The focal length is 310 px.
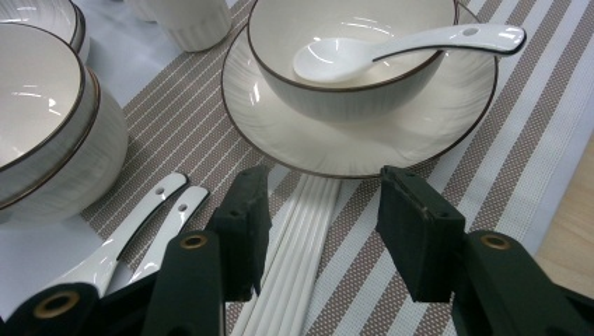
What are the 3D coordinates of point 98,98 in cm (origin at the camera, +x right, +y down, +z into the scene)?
(-11.8, -4.1, 18.0)

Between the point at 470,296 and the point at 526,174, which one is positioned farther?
the point at 526,174

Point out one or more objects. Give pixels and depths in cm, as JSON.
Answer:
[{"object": "saucer", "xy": [336, 149], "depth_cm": 20.5}, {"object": "white chopsticks", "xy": [294, 258], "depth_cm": 18.4}, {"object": "striped mat", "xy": [533, 105], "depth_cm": 21.0}]

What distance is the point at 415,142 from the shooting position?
19.6 centimetres

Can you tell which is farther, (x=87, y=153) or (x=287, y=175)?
(x=287, y=175)

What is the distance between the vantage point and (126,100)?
26.9 cm

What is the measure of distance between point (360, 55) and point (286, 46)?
52 millimetres

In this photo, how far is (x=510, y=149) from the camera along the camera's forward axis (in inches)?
7.80

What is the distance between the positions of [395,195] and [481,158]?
0.145m

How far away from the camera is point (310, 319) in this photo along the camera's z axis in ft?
0.556

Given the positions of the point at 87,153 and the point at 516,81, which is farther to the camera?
the point at 516,81

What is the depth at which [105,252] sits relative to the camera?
192 millimetres

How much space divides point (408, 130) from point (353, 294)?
0.360ft

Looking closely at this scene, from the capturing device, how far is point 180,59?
0.282m

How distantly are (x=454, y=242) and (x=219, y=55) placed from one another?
0.859 ft

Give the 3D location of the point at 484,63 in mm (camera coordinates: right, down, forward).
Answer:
(121, -67, 195)

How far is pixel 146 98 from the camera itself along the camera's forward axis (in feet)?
0.871

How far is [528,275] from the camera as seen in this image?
5.6cm
